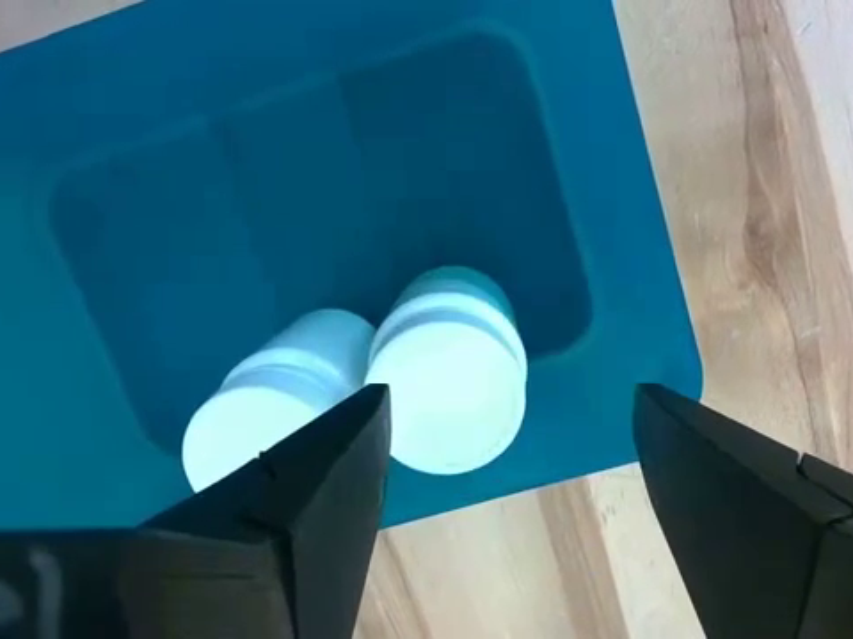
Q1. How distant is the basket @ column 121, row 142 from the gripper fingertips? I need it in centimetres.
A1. About 16.3cm.

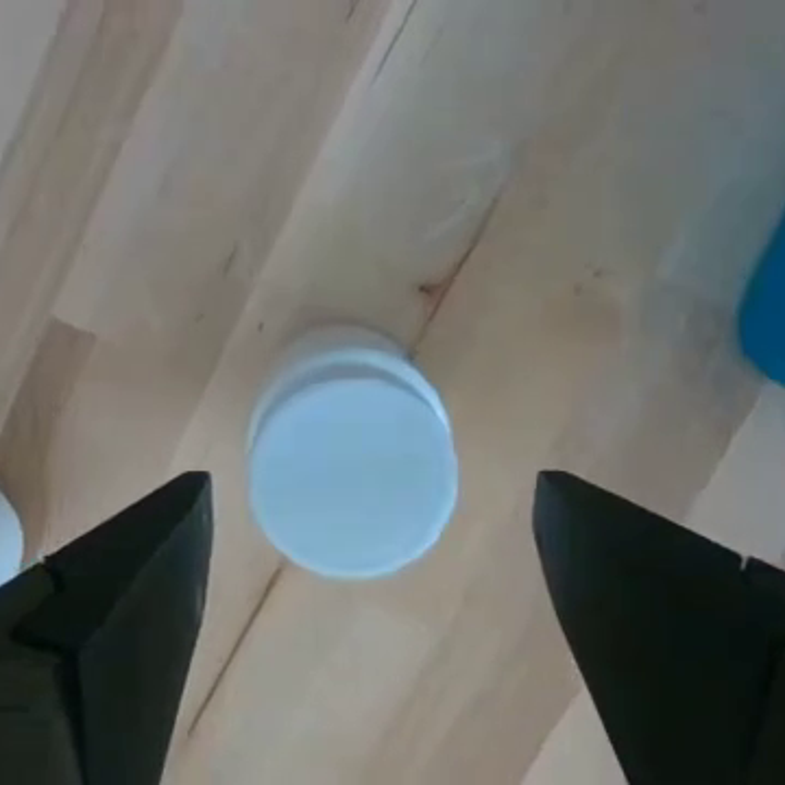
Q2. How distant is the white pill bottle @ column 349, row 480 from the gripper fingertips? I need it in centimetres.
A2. About 0.8cm.

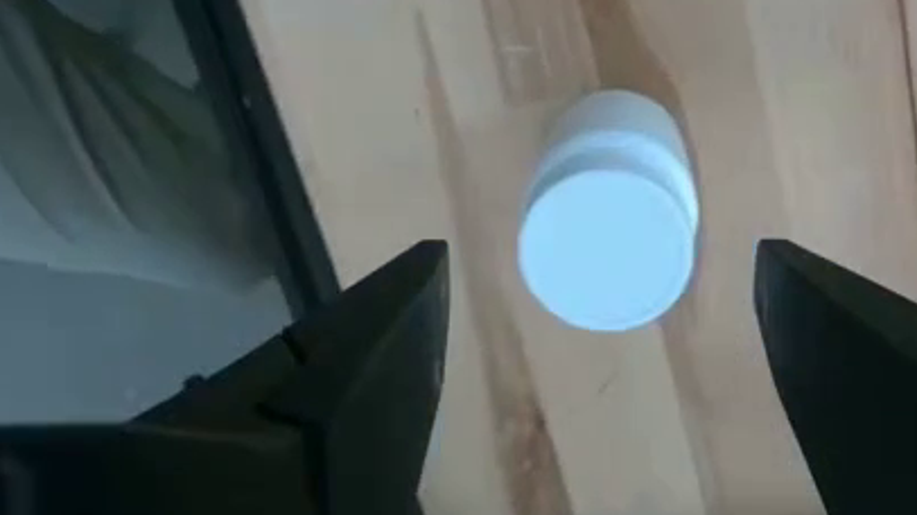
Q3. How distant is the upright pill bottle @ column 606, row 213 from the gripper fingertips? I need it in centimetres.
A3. About 3.7cm.

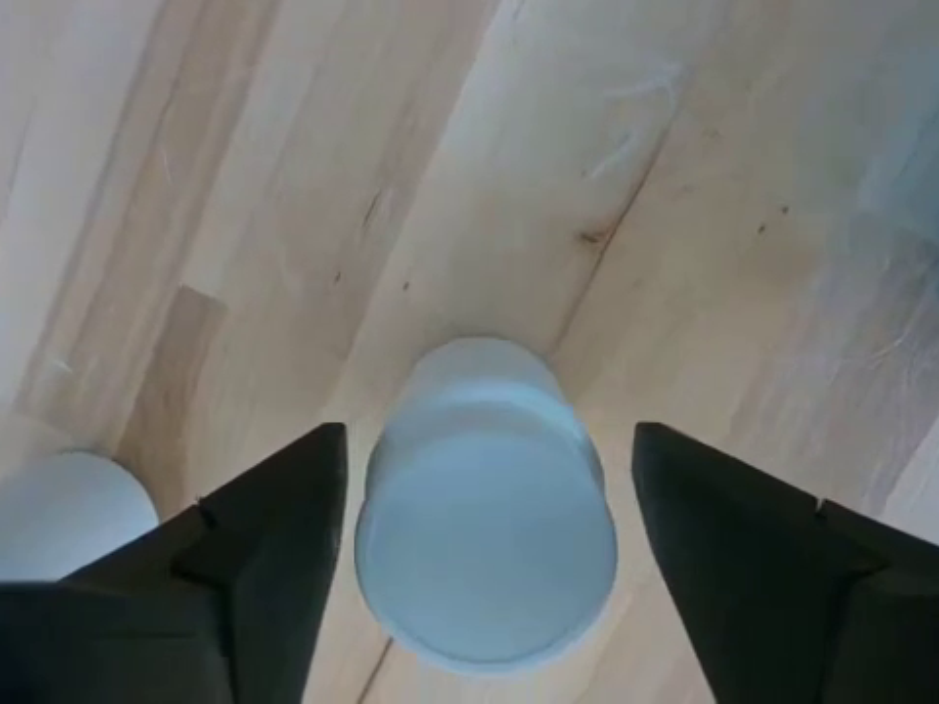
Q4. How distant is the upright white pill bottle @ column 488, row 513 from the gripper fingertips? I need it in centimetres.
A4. About 2.5cm.

